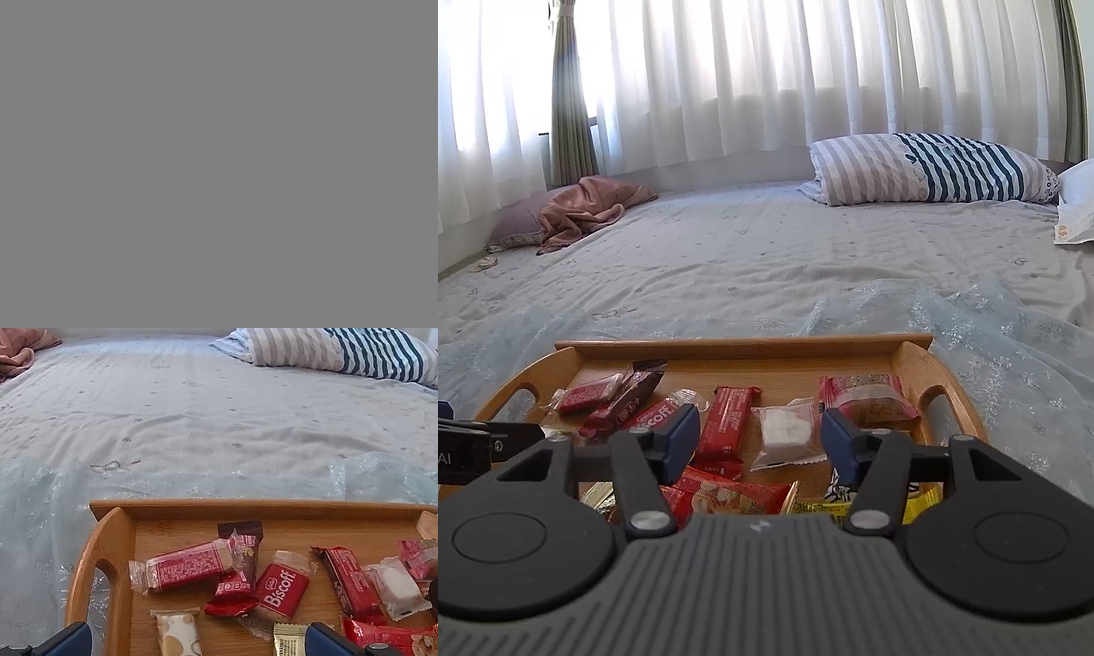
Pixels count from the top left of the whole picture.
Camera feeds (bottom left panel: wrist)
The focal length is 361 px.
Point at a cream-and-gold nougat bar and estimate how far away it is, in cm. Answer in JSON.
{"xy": [179, 652], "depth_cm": 20.7}
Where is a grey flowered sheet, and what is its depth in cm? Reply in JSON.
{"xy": [155, 419], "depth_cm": 53.8}
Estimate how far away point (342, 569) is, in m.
0.269
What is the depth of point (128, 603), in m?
0.250
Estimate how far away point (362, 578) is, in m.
0.264
